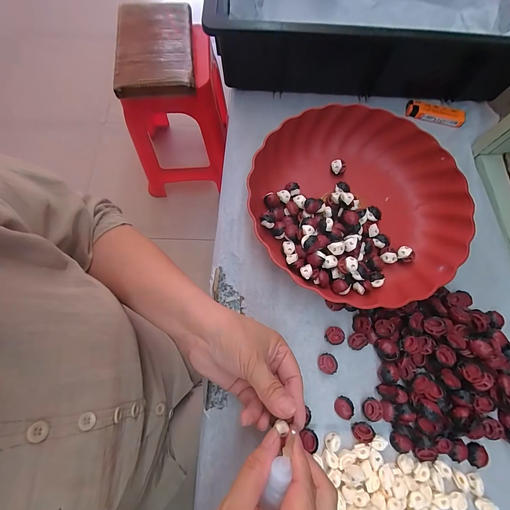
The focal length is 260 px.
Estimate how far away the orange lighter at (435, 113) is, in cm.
38.4
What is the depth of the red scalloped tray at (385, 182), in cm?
31.3
